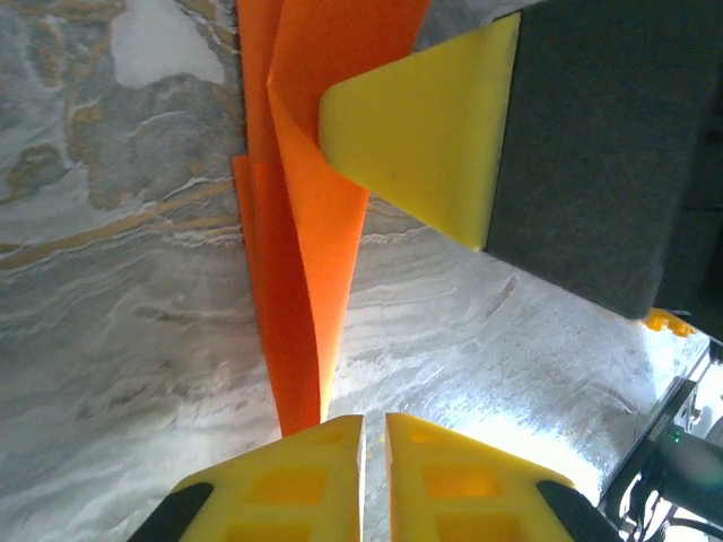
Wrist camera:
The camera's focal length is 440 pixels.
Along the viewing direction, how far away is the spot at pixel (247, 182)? around 10.2 centimetres
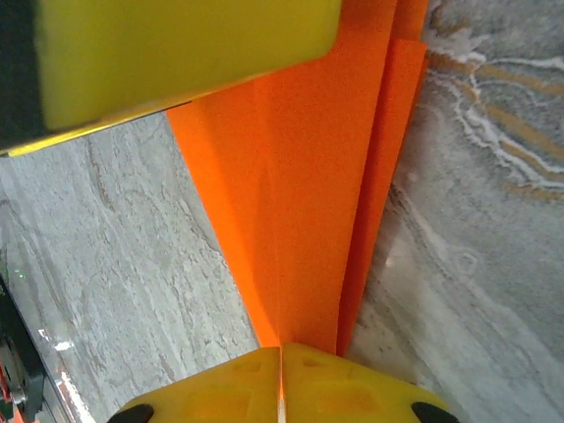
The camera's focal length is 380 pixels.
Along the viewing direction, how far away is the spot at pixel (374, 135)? around 6.8 centimetres
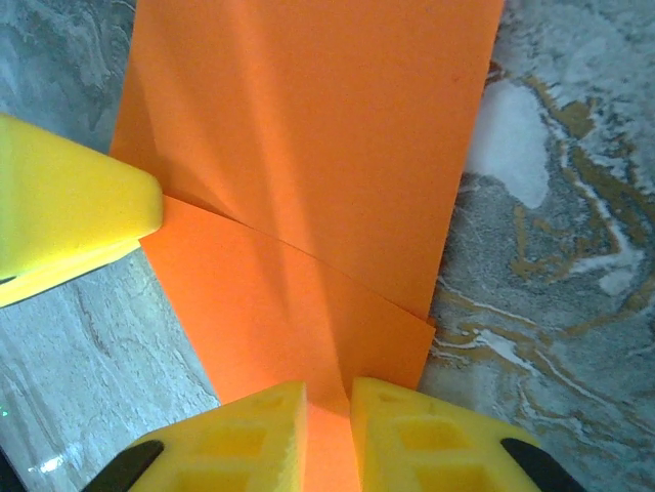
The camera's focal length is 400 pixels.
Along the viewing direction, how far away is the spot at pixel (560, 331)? around 6.8 centimetres
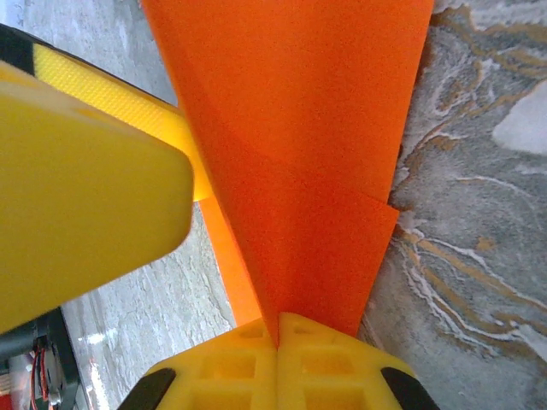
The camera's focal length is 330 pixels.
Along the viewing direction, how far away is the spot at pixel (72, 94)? around 9.2 centimetres
